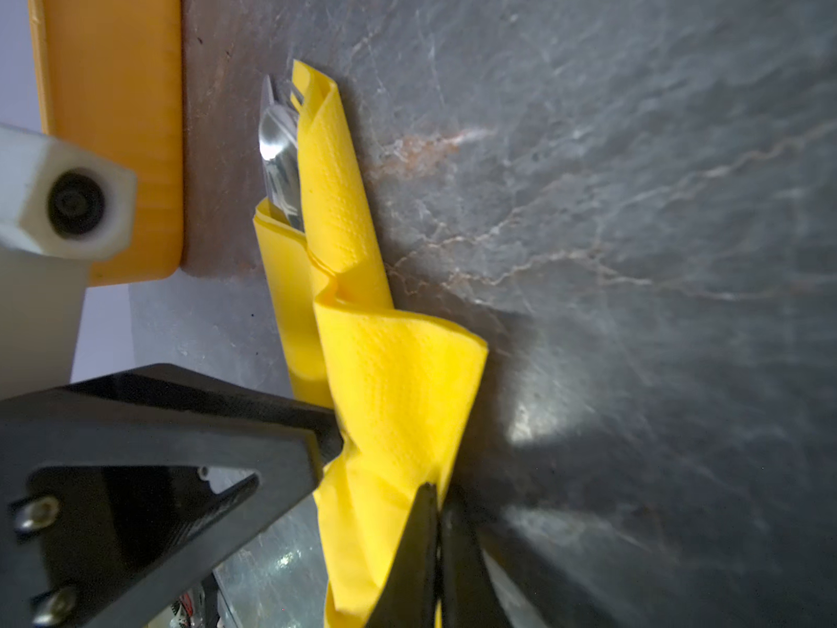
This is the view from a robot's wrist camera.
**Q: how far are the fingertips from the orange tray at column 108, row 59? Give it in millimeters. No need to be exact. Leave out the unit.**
281

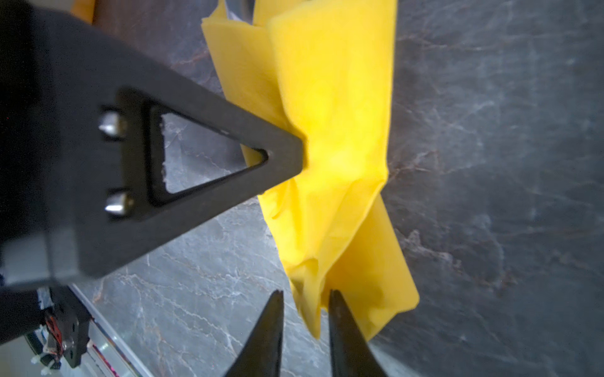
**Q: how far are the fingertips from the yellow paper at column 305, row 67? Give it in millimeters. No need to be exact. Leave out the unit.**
95

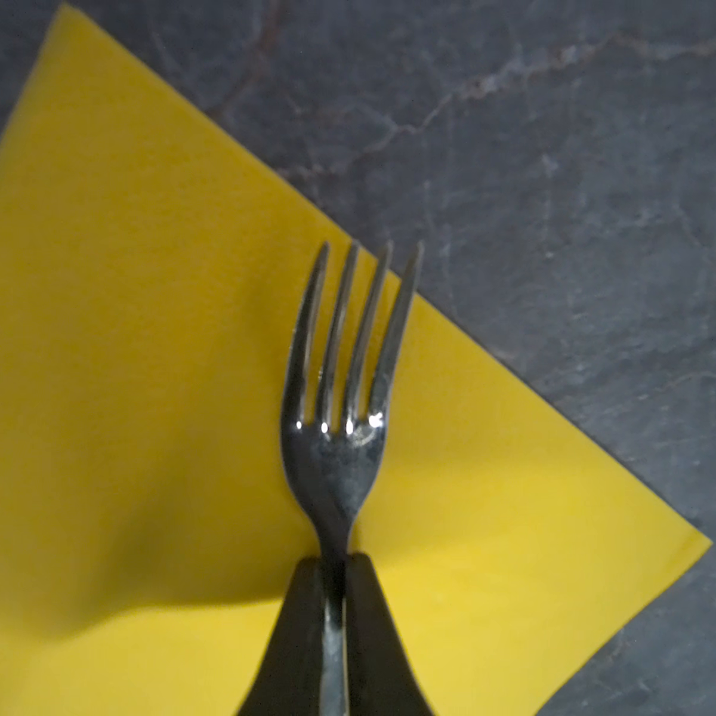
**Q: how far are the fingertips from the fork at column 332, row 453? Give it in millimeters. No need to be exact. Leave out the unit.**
34

